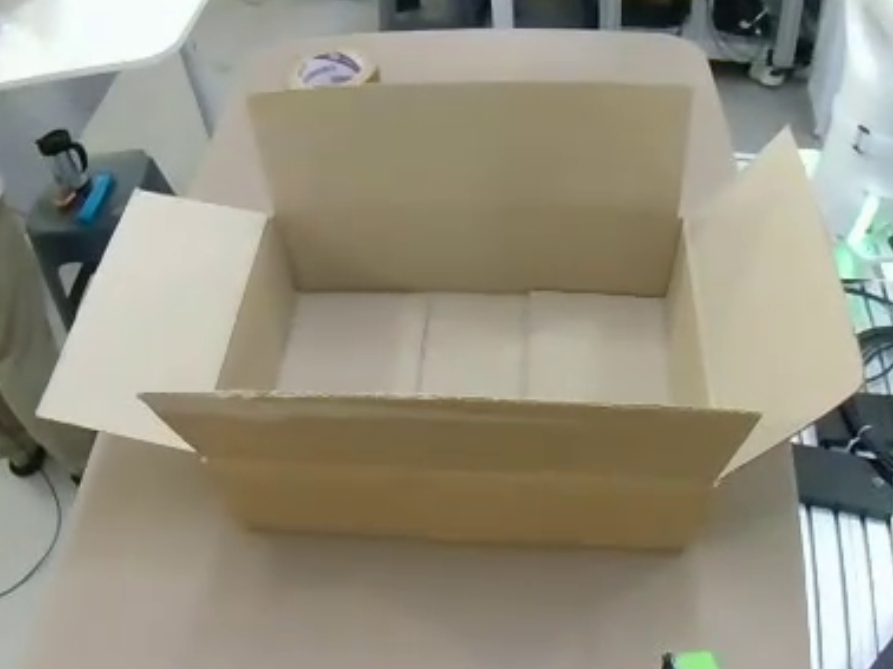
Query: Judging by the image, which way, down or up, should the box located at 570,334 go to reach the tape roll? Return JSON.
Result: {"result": "up"}
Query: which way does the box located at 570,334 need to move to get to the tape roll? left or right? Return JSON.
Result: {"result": "left"}
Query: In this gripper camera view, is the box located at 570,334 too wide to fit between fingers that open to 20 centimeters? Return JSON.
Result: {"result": true}
